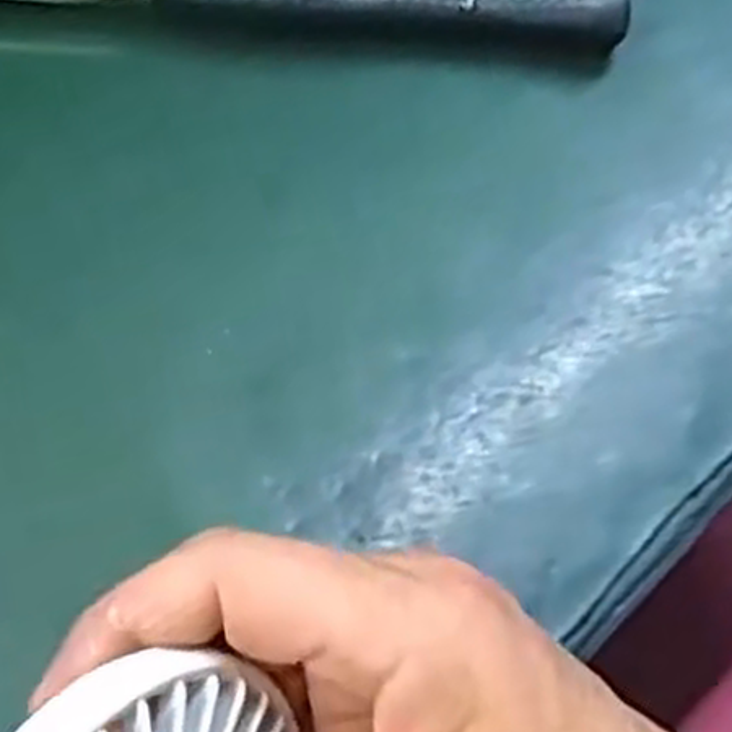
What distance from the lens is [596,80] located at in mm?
362

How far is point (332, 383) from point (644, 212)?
102mm

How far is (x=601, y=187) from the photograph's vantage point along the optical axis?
1.139 feet

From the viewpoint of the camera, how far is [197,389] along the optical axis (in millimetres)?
314

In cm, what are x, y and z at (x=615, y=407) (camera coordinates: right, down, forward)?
(6.4, 1.1, 31.8)

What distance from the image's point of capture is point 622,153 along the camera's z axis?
353 mm

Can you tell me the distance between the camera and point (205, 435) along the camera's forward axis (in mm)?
308

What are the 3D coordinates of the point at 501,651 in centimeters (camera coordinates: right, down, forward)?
(2.3, 4.9, 21.2)

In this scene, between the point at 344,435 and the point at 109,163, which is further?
the point at 109,163

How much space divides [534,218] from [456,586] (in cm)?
15.2

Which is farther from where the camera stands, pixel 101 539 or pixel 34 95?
pixel 34 95

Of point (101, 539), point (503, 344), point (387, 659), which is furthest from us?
point (503, 344)

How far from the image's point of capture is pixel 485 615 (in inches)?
8.42

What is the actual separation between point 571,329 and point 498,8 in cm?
9.4

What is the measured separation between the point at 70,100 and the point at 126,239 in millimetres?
50

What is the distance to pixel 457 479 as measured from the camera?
12.15 inches

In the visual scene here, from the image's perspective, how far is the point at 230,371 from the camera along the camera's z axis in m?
0.32

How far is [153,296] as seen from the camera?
1.080ft

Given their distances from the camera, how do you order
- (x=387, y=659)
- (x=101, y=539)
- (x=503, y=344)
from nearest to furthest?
(x=387, y=659), (x=101, y=539), (x=503, y=344)

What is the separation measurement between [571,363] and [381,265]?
57 mm

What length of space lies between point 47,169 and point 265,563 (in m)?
0.18

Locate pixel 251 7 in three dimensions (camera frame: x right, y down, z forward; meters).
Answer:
(-0.032, -0.100, 0.343)
